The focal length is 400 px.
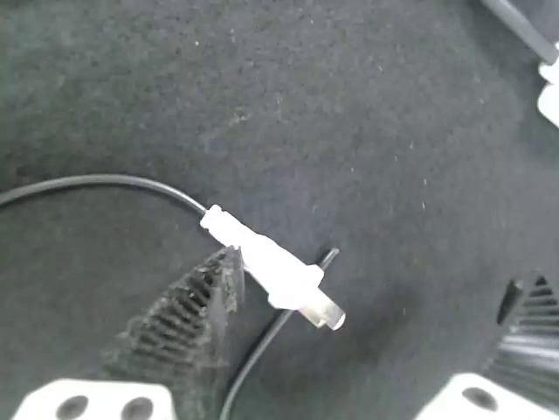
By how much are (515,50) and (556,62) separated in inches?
0.56

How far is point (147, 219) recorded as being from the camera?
0.402ft

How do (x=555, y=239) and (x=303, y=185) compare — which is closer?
(x=303, y=185)

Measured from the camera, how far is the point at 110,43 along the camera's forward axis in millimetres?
108

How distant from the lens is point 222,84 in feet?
0.381

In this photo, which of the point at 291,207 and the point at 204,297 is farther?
the point at 291,207

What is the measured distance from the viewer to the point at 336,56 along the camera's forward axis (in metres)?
0.120

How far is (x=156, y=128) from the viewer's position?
116 millimetres

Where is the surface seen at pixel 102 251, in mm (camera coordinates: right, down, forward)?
(-53, 14, 123)

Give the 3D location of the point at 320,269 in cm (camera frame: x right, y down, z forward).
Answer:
(1.6, 2.2, 13.7)

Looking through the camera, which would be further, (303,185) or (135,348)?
(303,185)

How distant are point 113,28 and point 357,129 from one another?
0.077 metres

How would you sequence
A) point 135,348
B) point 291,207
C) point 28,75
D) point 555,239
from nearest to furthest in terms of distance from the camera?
1. point 135,348
2. point 28,75
3. point 291,207
4. point 555,239

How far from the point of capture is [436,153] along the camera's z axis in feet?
0.442

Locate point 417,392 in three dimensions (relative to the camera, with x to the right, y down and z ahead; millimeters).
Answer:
(57, 76, 161)

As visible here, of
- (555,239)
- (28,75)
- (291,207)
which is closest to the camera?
(28,75)

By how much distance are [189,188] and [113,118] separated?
2.9 centimetres

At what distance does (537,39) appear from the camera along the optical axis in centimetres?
12.9

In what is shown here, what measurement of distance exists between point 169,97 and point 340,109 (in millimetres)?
52

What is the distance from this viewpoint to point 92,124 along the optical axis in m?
0.113

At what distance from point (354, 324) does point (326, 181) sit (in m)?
0.056

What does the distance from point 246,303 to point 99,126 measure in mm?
73

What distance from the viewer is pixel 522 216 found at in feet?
0.485
